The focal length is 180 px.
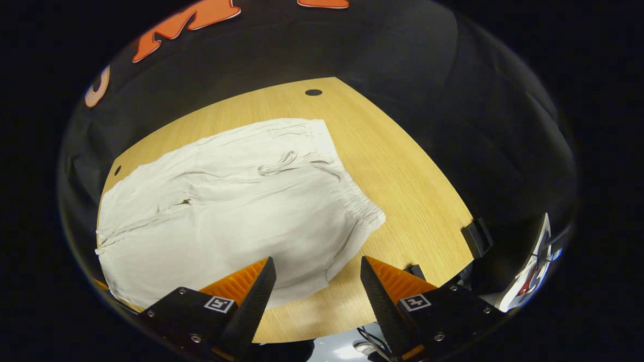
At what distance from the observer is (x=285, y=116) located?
0.42m

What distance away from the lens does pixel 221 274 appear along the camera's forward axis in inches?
6.90

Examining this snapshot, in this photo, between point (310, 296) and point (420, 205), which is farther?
point (420, 205)

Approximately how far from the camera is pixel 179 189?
245 millimetres

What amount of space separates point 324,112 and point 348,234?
370mm

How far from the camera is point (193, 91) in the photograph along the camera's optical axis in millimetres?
406

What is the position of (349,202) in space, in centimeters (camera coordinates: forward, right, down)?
(25.2, 4.0, 3.6)

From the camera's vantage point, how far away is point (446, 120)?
527 mm

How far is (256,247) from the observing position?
8.10 inches

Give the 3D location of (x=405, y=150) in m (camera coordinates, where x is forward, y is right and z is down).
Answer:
(0.365, 0.193, -0.082)

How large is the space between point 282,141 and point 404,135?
0.995ft

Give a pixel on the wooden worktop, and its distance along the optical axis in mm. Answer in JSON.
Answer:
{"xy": [411, 193], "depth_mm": 290}

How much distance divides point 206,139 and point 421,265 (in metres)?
0.52

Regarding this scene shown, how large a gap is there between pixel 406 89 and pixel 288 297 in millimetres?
781

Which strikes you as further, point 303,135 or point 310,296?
point 303,135

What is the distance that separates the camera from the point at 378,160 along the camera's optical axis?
1.107ft

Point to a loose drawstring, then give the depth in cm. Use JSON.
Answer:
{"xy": [284, 162], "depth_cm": 30.0}

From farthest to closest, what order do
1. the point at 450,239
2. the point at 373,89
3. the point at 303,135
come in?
the point at 373,89 → the point at 303,135 → the point at 450,239

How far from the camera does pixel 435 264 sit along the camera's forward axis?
20.4 centimetres
